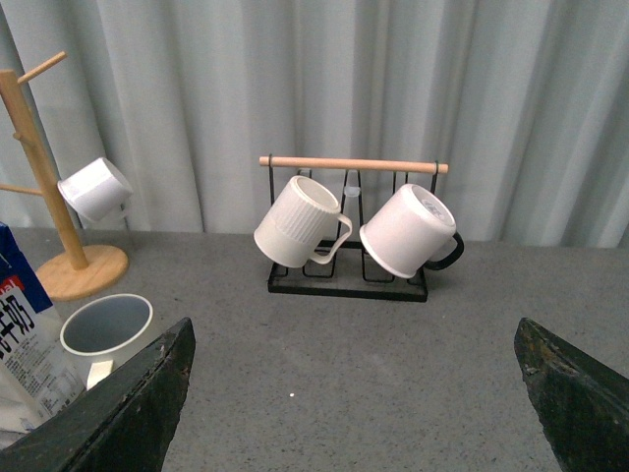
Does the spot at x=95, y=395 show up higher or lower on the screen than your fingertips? Lower
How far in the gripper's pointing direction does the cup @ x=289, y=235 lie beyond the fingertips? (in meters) Roughly 0.351 m
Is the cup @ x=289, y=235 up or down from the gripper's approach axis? Down
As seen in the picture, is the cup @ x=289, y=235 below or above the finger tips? Above
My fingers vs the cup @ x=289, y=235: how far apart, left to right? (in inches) Left: 1.6 in
